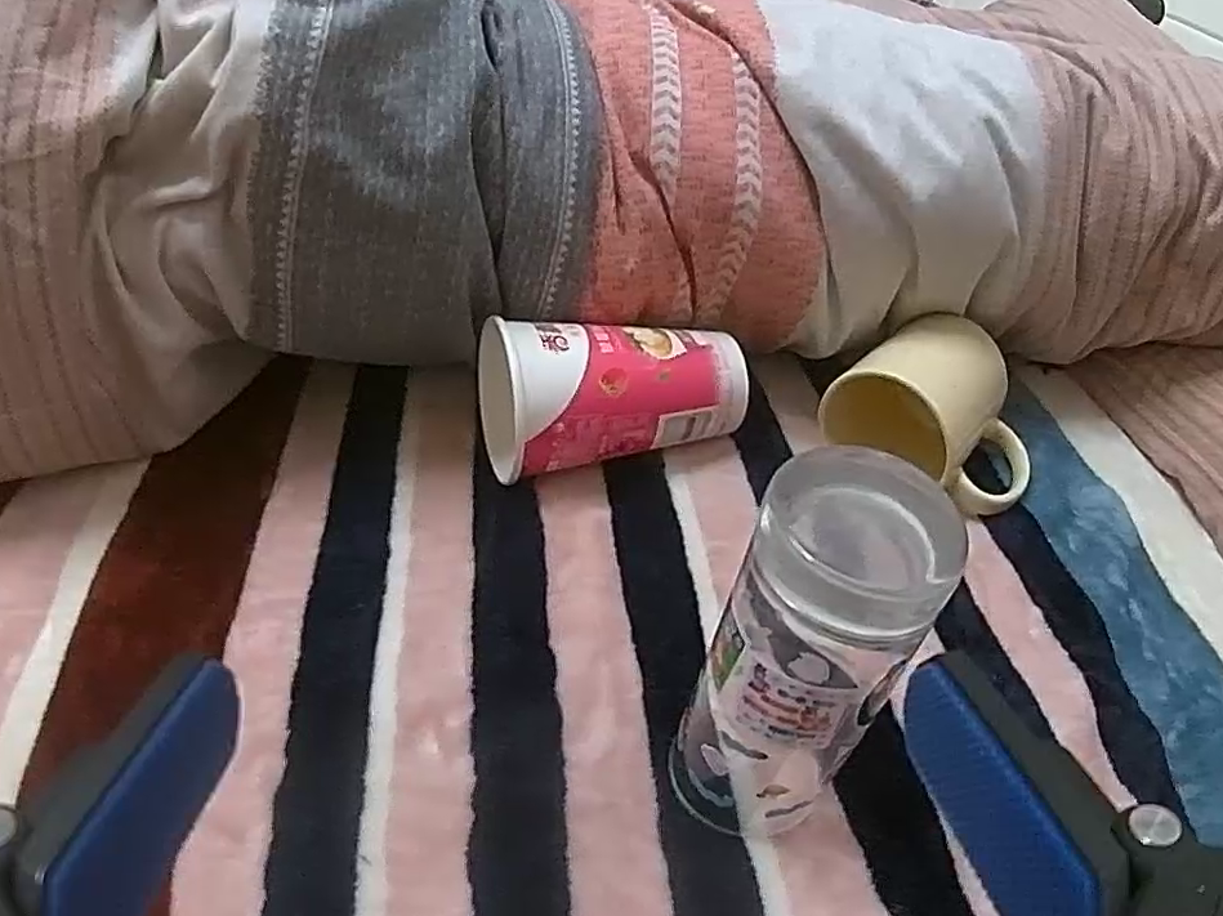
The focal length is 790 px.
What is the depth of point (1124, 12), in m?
0.528
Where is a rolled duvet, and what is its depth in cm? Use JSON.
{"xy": [317, 137], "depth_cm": 29.8}
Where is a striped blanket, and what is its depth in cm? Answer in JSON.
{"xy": [382, 716], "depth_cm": 28.0}
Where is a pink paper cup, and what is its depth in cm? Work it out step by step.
Location: (608, 414)
Opposite edges: (614, 326), (614, 458)
Size in pixels = 458 - 326 = 132 px
Actual size ≈ 6.3 cm
Distance = focal length · actual size / size in pixels = 790 · 6.3 / 132 = 37.7 cm
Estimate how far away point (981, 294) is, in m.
0.400
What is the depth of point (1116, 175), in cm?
34.7
